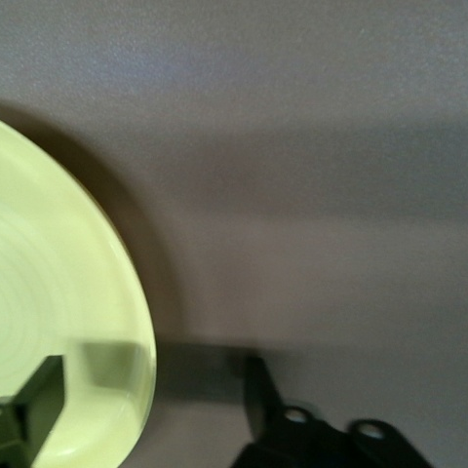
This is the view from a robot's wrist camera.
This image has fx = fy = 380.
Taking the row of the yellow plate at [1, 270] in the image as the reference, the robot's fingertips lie below it.
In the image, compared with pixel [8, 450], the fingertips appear higher.
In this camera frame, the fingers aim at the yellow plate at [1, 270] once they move up.
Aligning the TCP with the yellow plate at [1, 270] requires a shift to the left.
